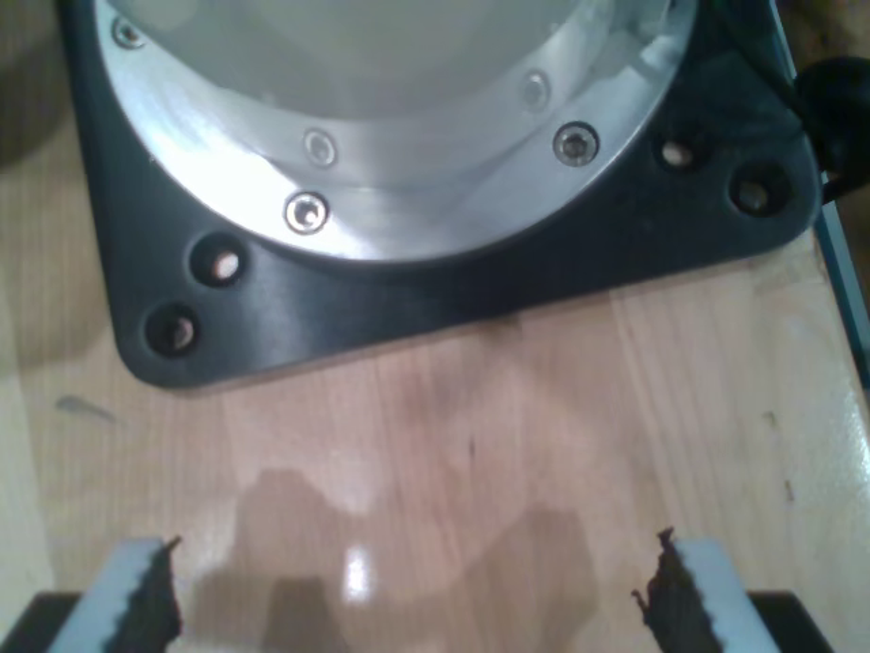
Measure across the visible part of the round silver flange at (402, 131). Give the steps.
Physical span ≈ 9.9 cm
Opposite edges: (135, 131), (640, 131)
Apparent span = 640 - 135 = 505 px
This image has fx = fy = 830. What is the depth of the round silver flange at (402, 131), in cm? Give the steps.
Distance from the camera = focal length × physical span / apparent span = 830 × 9.9 / 505 = 16.3 cm
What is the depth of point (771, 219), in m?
0.16
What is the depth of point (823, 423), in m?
0.16
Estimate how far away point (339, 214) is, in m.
0.16
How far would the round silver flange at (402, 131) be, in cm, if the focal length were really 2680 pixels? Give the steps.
Distance from the camera = focal length × physical span / apparent span = 2680 × 9.9 / 505 = 52.5 cm
